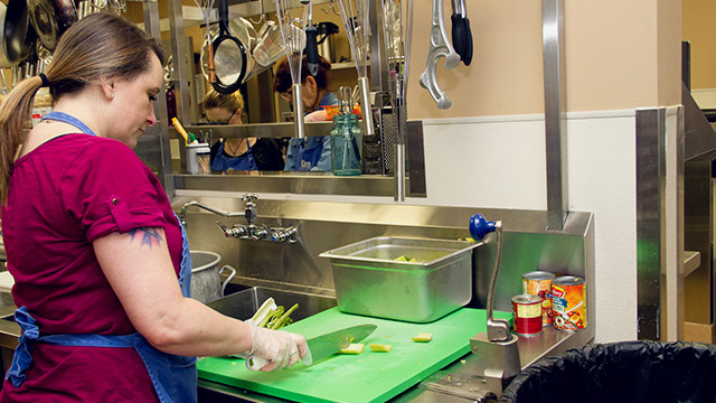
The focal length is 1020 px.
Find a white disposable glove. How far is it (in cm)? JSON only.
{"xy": [275, 349], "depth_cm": 207.4}
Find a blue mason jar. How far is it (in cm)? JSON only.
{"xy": [346, 144], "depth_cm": 296.0}
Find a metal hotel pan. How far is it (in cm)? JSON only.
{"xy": [403, 279], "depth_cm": 237.8}
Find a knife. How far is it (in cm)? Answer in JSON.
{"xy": [324, 345], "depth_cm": 220.8}
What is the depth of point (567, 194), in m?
2.45
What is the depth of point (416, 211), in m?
2.65
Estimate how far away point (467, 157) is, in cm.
260.0
